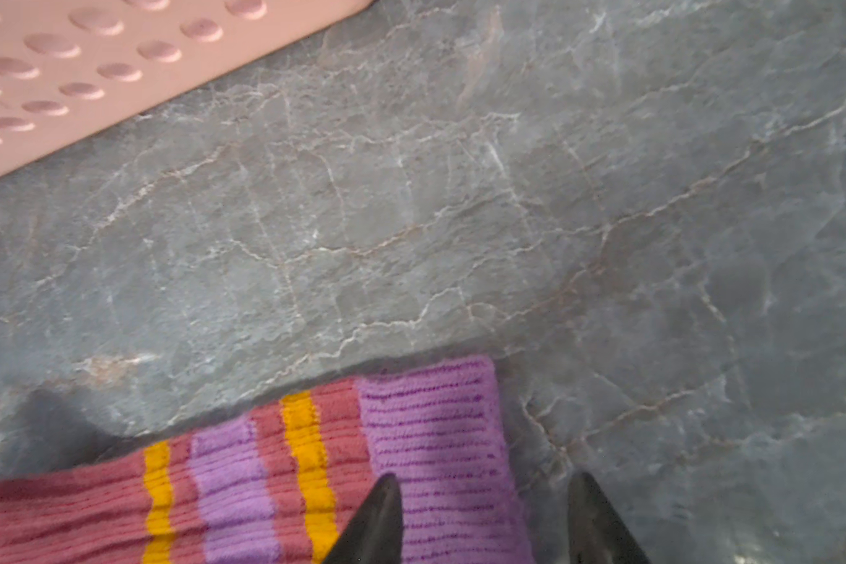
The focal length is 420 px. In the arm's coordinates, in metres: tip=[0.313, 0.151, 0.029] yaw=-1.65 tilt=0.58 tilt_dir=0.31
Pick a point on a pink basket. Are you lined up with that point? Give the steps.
Pink basket: pixel (67, 12)
Going straight down, the gripper lands at: (495, 477)
Offset right in the picture ≈ -0.094 m
Offset up in the picture ≈ 0.105 m
Picture right, in the arm's axes = (cos(yaw), sin(yaw)) = (cos(-1.65), sin(-1.65)) = (-0.079, -0.997)
Picture up, in the arm's axes = (-sin(yaw), cos(yaw)) = (0.997, -0.079)
Move = offset right * picture right + offset up * picture up = -0.094 * (-0.079, -0.997) + 0.105 * (0.997, -0.079) = (0.112, 0.085) m
Goal = tip + move = (0.313, 0.151) + (0.112, 0.085) = (0.425, 0.236) m
Distance to move = sqrt(0.112^2 + 0.085^2) = 0.141 m
Lined up (within 0.02 m)? 0.141 >= 0.02, so no
